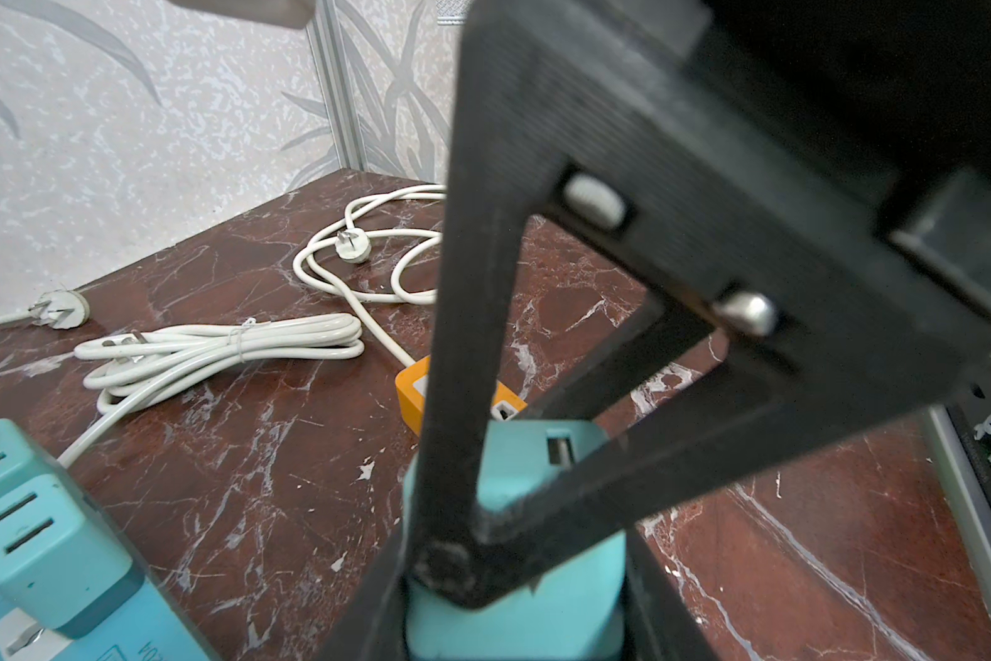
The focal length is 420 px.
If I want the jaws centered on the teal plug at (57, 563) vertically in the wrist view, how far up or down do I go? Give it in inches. down 2
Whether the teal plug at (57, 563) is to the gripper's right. No.
